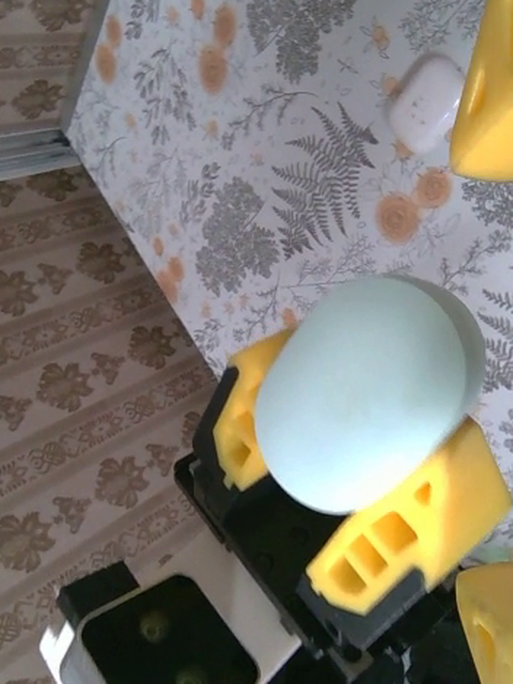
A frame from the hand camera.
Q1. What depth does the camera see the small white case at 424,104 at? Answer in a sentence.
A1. From the lens, the small white case at 424,104 is about 40.4 centimeters away.

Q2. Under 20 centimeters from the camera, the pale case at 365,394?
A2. yes

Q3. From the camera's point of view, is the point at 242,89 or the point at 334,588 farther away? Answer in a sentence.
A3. Ranking the point at 334,588 and the point at 242,89 by depth, the farther comes out as the point at 242,89.

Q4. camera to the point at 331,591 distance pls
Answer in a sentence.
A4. Looking through the camera, the point at 331,591 is about 15.3 centimeters away.

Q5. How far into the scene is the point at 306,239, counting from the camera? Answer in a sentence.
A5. Relative to the camera, the point at 306,239 sits at a depth of 55.5 centimeters.

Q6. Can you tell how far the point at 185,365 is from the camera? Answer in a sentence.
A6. The camera sees the point at 185,365 at a depth of 82.5 centimeters.

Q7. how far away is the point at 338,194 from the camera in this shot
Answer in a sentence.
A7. The point at 338,194 lies at roughly 50.9 centimeters from the camera.

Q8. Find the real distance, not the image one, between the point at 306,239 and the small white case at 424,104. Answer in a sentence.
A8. The estimated distance from the small white case at 424,104 to the point at 306,239 is 17.9 centimeters.

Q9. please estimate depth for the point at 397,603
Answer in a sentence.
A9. The z-distance from the camera to the point at 397,603 is 13.8 centimeters.

